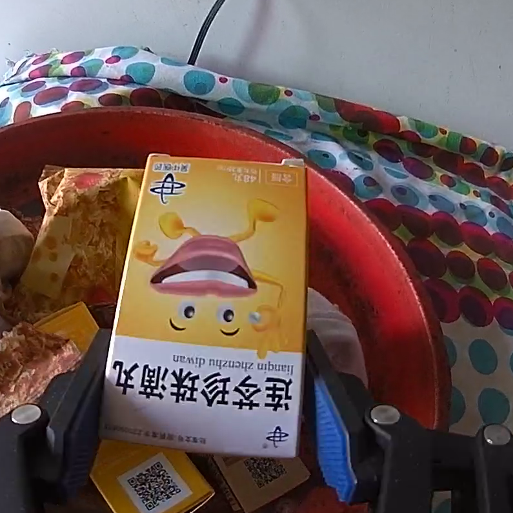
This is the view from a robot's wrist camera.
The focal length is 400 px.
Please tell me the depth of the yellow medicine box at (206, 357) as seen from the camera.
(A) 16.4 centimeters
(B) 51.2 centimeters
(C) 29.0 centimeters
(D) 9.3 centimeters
D
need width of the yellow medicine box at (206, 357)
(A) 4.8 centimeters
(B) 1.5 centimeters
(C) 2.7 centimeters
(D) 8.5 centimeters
A
